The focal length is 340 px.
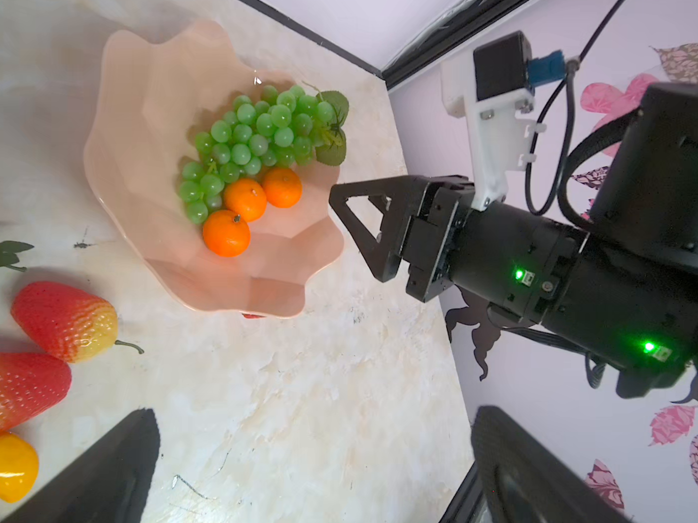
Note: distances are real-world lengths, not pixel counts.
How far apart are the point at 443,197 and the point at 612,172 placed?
75mm

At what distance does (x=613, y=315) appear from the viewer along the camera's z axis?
0.179 meters

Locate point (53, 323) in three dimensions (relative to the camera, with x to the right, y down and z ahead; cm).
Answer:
(-17.8, 3.5, 18.4)

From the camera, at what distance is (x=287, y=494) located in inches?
12.82

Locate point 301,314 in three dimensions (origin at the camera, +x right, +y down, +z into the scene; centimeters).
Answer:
(-5.7, 5.6, 38.6)

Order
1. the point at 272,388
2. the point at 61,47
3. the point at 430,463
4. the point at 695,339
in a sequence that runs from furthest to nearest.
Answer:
the point at 430,463
the point at 272,388
the point at 61,47
the point at 695,339

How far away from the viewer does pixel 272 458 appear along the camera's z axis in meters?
0.320

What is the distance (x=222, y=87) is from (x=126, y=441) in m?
0.328

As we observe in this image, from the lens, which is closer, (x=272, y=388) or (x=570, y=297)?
(x=570, y=297)

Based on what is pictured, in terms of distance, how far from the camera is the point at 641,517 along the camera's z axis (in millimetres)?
611

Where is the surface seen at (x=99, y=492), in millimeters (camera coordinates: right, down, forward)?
(-56, 48, 72)

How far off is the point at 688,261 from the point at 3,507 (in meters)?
0.359

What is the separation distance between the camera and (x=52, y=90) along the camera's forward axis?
0.221m

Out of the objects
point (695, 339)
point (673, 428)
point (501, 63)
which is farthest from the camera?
point (673, 428)

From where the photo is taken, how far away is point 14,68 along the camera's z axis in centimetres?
20.5

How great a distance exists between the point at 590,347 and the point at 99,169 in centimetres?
29.7

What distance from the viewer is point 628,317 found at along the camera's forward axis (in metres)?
0.176

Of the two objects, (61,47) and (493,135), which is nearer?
(493,135)

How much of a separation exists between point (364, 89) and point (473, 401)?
0.627 meters

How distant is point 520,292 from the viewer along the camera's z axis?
202mm

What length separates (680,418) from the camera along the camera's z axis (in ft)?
1.874

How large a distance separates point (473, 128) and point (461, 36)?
1.957 ft

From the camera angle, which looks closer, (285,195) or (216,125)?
(216,125)
